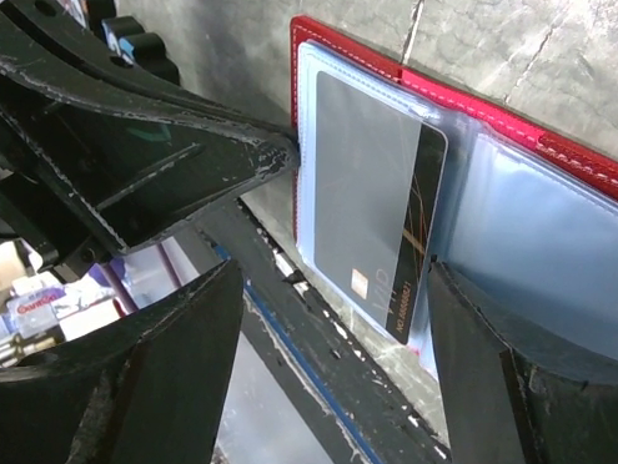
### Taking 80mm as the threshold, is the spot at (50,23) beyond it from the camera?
yes

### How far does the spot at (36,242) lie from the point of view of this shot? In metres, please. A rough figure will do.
approx. 0.20m

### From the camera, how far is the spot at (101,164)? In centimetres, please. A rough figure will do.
approx. 20cm

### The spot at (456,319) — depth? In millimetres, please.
approx. 106mm

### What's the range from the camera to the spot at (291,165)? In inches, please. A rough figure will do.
approx. 7in

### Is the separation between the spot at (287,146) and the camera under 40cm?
yes

